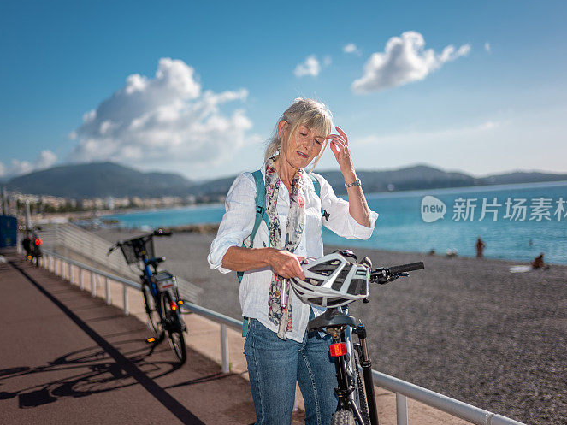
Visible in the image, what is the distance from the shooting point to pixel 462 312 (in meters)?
16.8

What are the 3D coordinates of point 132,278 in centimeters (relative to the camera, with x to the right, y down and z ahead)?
(-592, 257, 1670)

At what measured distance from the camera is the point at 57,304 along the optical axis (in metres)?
8.28

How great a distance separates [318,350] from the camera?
1.82 meters

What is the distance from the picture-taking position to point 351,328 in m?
1.91

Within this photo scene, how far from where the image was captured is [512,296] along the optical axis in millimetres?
19461

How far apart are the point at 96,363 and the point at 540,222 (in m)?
4.72

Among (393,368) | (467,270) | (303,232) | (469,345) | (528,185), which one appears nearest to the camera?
(303,232)

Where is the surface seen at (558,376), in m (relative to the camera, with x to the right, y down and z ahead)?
(6.39, 3.82, 10.33)

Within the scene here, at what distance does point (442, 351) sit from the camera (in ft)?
40.2

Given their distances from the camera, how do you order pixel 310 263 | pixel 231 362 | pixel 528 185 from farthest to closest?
pixel 231 362
pixel 528 185
pixel 310 263

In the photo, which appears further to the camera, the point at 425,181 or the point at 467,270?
the point at 467,270

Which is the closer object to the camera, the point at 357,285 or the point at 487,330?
the point at 357,285

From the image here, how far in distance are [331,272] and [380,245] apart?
49.5 metres

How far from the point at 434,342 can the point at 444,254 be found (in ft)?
86.1

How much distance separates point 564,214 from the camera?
2.55m

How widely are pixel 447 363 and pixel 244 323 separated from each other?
10890 mm

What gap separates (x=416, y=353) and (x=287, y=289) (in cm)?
1151

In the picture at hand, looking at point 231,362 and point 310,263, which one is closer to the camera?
point 310,263

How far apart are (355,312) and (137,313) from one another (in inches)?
459

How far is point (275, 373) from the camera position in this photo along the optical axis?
5.53 ft

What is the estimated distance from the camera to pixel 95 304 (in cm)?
817

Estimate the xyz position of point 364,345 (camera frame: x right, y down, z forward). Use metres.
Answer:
(0.38, 0.62, 2.03)
